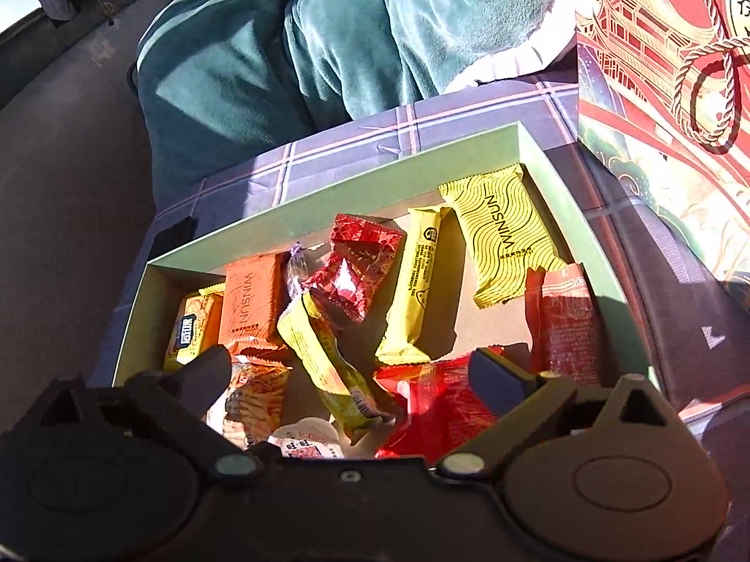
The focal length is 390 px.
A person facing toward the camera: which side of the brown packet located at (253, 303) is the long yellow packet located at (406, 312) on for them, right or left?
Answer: left
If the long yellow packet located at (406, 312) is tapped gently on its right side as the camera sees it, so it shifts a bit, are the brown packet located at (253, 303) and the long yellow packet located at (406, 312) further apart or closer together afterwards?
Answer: closer together
